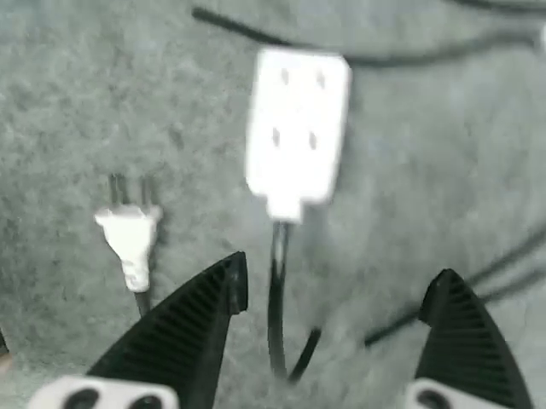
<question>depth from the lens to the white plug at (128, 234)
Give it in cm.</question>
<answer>16.1 cm</answer>
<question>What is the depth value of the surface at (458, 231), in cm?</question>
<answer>17.3 cm</answer>
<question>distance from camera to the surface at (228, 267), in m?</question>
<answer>0.120 m</answer>
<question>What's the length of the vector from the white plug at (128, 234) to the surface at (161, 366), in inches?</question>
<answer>3.5 in</answer>
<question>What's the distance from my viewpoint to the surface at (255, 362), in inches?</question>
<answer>8.1 in</answer>
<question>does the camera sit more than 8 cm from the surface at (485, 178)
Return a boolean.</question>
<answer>true</answer>
